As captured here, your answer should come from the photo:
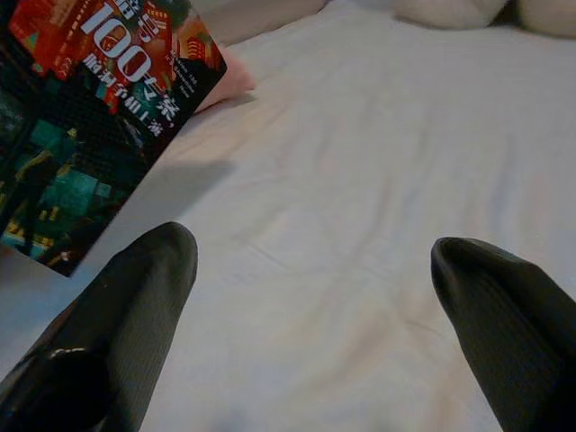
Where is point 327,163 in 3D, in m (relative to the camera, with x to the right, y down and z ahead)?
(0.045, -0.055, 0.396)

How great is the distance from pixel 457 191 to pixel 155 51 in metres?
0.300

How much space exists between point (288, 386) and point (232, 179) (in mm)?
212

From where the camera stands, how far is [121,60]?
23.3 cm

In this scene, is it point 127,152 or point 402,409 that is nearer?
point 402,409

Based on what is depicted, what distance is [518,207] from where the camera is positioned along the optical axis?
1.131 feet

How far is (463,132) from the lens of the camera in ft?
1.514

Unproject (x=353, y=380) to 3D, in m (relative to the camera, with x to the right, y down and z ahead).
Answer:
(0.040, 0.100, 0.216)

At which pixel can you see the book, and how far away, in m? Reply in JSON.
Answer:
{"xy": [85, 118], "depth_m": 0.225}

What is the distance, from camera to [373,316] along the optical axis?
24.8 centimetres

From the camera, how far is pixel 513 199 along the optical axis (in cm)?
35.5

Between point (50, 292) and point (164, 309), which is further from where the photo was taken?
point (50, 292)

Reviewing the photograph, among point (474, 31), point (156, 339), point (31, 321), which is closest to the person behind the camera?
point (156, 339)

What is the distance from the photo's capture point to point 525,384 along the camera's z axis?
6.7 cm

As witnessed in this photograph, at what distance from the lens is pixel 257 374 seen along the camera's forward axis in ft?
0.715

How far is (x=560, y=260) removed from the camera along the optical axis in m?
0.292

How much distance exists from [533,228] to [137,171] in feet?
1.105

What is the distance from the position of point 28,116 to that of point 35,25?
0.164ft
